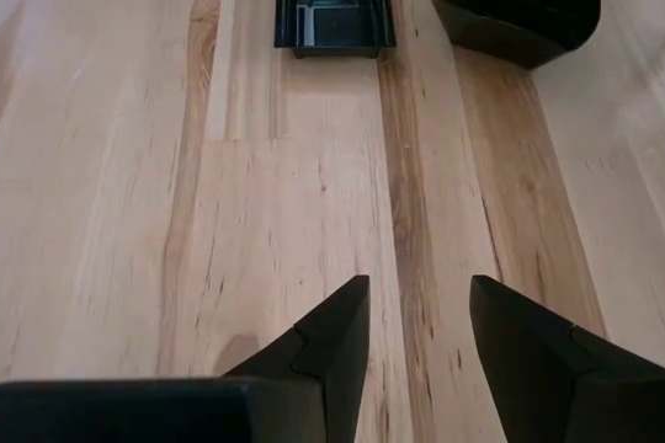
> The small square plate located at 334,26 sits on which side of the fingers, left or right?
[a] left
[b] right
a
> Tell me whether the hand should shift up or down, as the wrist camera sees it, to point at the small square plate located at 334,26.
[a] up
[b] down
a
> How far ahead of the fingertips is the small square plate located at 334,26, measured along the gripper's pointing direction?
[a] 14.8 centimeters
[b] 1.9 centimeters
[c] 3.8 centimeters
[d] 7.5 centimeters
a
